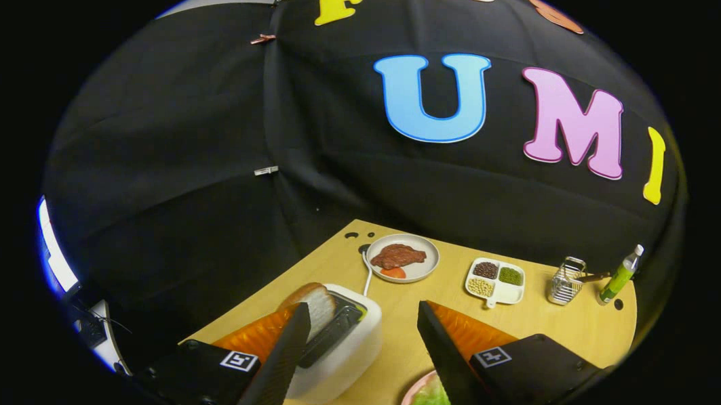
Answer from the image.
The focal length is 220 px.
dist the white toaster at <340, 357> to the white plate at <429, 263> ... 0.414m
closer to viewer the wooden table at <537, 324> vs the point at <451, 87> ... the wooden table at <537, 324>
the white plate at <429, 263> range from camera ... 0.551m
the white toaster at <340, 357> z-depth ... 0.194m
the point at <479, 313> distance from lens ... 0.373m
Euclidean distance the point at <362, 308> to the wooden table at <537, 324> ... 0.404m
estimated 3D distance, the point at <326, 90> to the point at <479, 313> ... 0.888m
